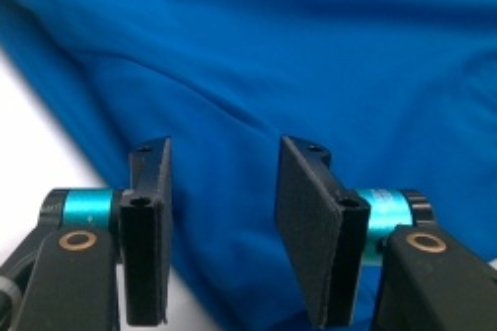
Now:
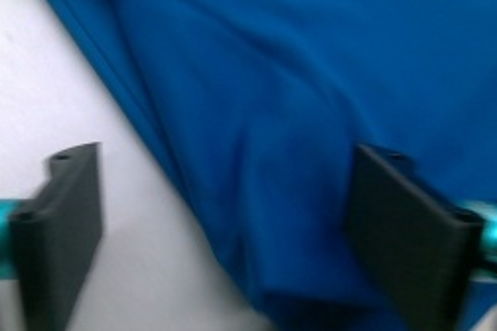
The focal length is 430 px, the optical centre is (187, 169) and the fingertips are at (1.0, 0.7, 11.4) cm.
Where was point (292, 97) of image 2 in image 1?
[249, 145]
